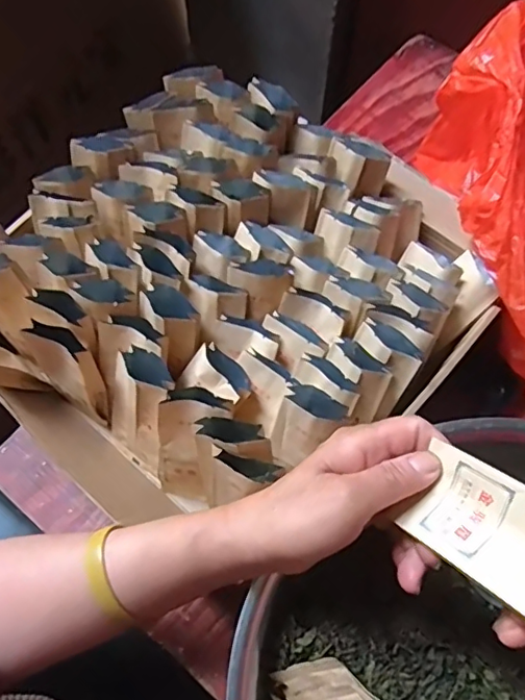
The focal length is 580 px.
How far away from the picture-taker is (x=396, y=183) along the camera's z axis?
482 millimetres

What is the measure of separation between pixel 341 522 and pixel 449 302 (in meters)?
0.208

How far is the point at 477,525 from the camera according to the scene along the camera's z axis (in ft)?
0.933

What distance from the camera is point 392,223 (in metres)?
0.455

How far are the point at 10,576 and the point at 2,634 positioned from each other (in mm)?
32

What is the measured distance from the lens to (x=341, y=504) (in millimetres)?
288

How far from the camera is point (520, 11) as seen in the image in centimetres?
44.0

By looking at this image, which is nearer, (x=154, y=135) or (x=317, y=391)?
(x=317, y=391)

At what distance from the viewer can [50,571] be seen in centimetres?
33.1

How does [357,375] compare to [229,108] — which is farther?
[229,108]

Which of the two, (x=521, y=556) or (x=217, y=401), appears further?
(x=217, y=401)

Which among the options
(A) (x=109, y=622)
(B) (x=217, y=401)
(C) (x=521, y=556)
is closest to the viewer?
(C) (x=521, y=556)

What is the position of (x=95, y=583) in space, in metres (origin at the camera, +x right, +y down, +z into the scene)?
(-0.096, 0.135, 0.325)

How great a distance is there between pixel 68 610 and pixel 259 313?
24.0cm

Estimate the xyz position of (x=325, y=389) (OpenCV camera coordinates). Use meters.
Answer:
(0.044, 0.028, 0.404)

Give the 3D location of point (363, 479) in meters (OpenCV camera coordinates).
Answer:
(0.051, 0.067, 0.294)

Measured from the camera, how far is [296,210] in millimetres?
464

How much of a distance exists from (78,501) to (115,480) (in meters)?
0.033

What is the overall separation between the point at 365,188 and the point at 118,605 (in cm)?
35.8

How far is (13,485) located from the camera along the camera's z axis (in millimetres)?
458

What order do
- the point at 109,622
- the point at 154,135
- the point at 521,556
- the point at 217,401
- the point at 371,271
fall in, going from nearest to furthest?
the point at 521,556 → the point at 109,622 → the point at 217,401 → the point at 371,271 → the point at 154,135

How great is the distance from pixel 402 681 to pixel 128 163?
424 mm

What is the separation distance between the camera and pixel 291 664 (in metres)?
0.351
